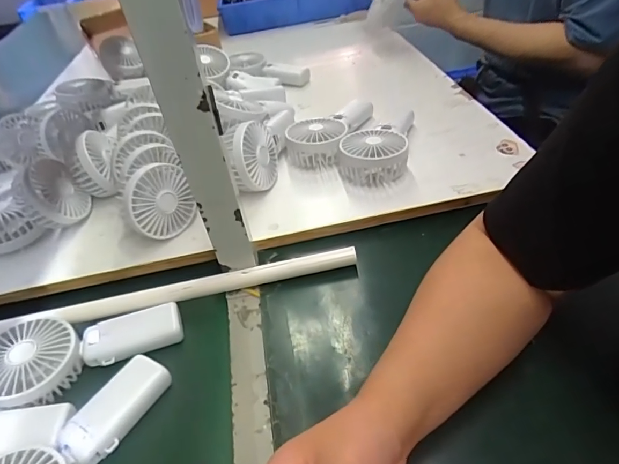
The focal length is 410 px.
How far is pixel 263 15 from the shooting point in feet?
3.556

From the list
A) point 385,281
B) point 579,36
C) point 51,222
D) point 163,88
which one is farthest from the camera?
point 579,36

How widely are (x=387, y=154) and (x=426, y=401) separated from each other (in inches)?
12.65

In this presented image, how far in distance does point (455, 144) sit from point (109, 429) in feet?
1.714

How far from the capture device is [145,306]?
0.440m

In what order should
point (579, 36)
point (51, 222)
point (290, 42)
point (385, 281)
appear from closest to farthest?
point (385, 281) → point (51, 222) → point (579, 36) → point (290, 42)

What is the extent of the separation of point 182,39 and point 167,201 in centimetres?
22.1

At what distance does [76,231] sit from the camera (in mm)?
538

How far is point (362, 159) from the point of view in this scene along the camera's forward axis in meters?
0.502

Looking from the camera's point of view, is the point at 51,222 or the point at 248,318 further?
the point at 51,222

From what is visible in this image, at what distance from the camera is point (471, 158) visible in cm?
55.2

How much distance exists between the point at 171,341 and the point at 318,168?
296 mm

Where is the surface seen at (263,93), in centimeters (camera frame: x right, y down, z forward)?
(-7.8, -23.4, 69.4)

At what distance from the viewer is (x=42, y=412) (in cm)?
36.1

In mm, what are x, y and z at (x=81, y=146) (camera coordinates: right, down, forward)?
(-293, -110, 529)

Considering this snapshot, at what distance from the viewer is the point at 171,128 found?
13.05 inches

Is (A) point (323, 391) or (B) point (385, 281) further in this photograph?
(B) point (385, 281)

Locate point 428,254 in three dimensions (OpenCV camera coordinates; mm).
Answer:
(136, 25, 468)

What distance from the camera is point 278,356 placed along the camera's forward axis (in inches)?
15.11

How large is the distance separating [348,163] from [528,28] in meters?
0.489

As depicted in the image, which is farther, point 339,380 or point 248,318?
point 248,318

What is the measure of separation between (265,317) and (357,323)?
0.094 metres

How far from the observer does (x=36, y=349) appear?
15.32 inches
